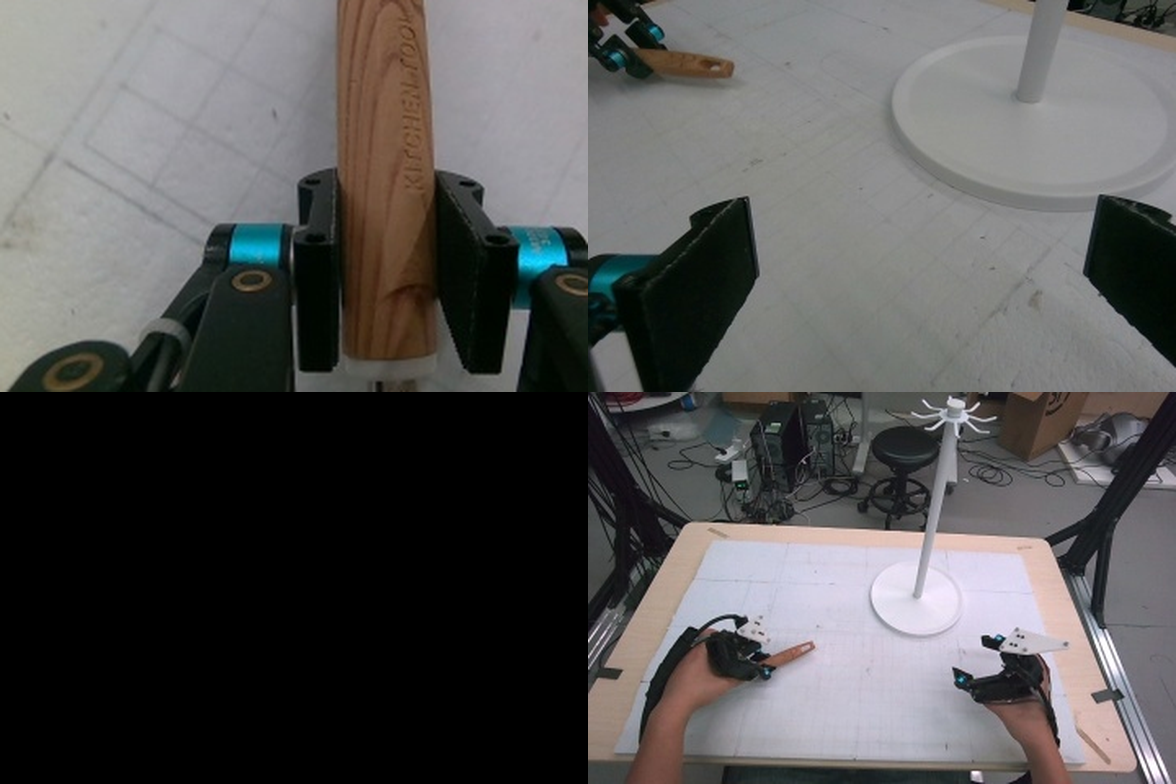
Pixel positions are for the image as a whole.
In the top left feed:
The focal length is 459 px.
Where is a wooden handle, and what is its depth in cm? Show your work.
Position in the image: (384, 133)
Opposite edges: (337, 149), (432, 147)
Apparent size = √((432 - 337)² + (149 - 147)²) = 95 px
Physical size ≈ 1.8 cm
Distance = focal length · physical size / apparent size = 459 · 1.8 / 95 = 8.7 cm
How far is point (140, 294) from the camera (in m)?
0.118
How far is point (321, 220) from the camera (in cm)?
7.7
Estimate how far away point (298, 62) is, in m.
0.127
